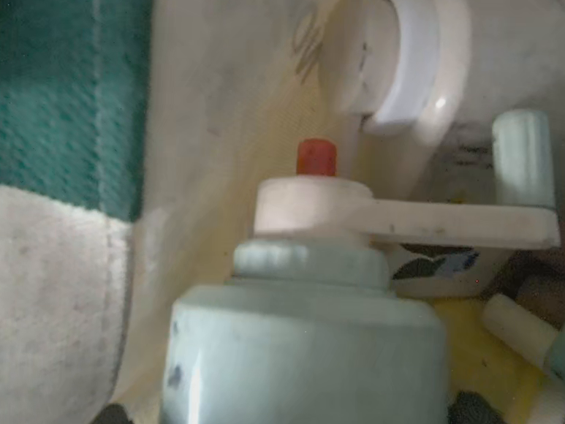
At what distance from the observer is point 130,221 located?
85 millimetres

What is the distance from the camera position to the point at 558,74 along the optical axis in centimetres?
13.2

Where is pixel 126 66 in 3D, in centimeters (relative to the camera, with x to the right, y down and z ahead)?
(-2.4, -2.1, 7.0)

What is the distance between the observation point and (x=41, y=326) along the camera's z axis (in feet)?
0.300

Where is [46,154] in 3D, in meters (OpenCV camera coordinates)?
(-0.038, -0.009, 0.075)

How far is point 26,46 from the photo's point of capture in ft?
0.218

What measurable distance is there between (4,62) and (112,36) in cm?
1.7

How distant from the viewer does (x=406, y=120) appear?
0.424 ft

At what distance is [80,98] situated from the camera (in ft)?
0.234

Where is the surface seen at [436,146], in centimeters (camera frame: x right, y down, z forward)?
(3.9, -1.7, 13.1)

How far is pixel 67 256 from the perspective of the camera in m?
0.086

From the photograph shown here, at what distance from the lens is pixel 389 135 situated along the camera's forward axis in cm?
13.5

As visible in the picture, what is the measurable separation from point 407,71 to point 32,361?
102mm

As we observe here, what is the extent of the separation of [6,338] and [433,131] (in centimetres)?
10.6

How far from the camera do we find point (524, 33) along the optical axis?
125 mm
